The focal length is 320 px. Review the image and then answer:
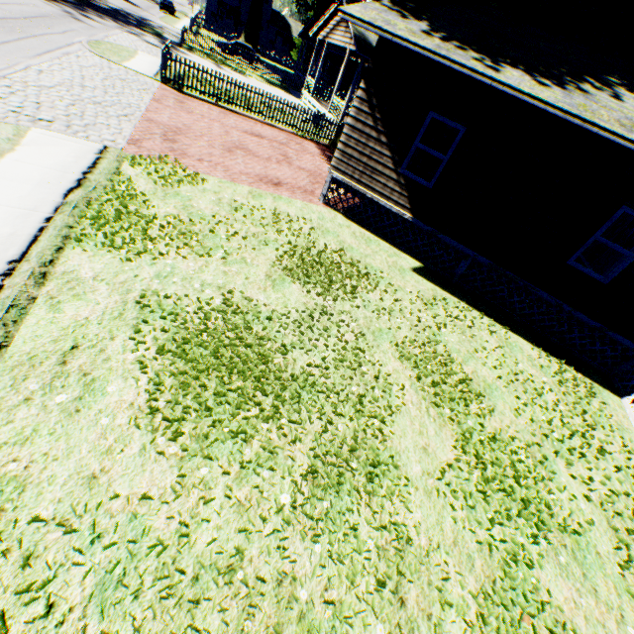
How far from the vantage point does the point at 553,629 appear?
341cm

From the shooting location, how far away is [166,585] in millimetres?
2529

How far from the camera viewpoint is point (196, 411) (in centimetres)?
373

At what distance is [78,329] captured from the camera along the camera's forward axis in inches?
157

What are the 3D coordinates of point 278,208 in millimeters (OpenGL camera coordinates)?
(-1088, 3096, -9047)

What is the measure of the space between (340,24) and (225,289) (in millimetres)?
23516

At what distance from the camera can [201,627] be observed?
97.3 inches

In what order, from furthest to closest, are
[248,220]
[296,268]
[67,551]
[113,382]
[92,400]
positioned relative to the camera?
1. [248,220]
2. [296,268]
3. [113,382]
4. [92,400]
5. [67,551]

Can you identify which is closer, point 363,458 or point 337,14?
point 363,458

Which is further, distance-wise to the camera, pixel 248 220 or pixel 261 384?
pixel 248 220

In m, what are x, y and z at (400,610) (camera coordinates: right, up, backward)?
(0.80, -2.81, -3.04)

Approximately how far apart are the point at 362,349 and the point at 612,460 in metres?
5.20

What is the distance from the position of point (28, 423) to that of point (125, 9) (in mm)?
46656

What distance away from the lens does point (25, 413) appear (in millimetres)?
3102

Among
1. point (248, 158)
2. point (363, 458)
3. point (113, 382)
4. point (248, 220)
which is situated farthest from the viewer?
point (248, 158)

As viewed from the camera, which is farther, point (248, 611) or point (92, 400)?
point (92, 400)

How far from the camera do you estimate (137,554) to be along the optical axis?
265 centimetres

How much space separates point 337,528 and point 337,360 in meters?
2.46

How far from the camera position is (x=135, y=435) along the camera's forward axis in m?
3.31

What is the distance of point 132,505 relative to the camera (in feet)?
9.43

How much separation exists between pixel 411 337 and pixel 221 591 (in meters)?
5.08

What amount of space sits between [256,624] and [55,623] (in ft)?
4.71

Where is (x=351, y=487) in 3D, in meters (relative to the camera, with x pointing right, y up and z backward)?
(0.40, -2.02, -3.74)
